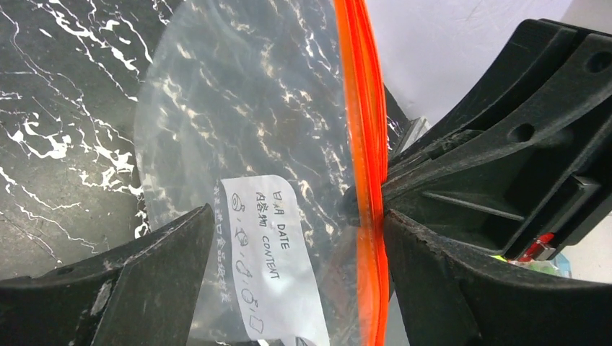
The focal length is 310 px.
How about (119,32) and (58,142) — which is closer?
(58,142)

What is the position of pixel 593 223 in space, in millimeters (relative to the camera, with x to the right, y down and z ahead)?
(131, 21, 137)

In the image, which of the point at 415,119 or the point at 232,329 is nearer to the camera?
the point at 232,329

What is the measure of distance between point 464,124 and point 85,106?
1.089ft

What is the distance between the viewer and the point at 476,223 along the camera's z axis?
15.8cm

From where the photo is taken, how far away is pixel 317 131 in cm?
49.4

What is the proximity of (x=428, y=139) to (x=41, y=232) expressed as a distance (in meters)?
0.311

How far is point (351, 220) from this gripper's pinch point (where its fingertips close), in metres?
0.027

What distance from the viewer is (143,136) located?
1.088 ft

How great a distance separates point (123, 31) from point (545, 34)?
1.253 feet

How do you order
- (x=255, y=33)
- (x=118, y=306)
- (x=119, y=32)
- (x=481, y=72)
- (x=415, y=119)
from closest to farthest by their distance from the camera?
(x=118, y=306) < (x=119, y=32) < (x=255, y=33) < (x=481, y=72) < (x=415, y=119)

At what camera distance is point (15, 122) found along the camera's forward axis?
0.268 metres

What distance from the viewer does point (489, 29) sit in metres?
0.529

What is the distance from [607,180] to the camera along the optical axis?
127 mm

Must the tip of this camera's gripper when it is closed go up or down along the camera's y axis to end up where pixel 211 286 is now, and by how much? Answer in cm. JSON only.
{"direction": "down", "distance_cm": 10.1}

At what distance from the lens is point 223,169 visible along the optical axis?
0.381m

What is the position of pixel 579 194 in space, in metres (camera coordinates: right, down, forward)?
(0.116, 0.008, 0.128)

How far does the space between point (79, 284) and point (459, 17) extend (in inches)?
25.69

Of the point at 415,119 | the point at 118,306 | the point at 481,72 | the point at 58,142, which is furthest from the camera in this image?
the point at 415,119

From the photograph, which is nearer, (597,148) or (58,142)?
(597,148)

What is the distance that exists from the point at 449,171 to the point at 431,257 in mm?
56

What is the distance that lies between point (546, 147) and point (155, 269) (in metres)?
0.155

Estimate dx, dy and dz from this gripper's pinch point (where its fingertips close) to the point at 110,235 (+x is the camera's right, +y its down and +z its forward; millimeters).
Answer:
(-178, 38, 144)

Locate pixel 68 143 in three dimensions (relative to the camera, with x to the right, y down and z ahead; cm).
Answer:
(-21.7, -3.1, 28.9)

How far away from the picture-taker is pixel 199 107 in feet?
1.248

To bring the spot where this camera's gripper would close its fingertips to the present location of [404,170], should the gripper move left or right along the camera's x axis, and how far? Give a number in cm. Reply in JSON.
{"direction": "right", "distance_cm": 5.1}

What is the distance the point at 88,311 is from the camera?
6.3 cm
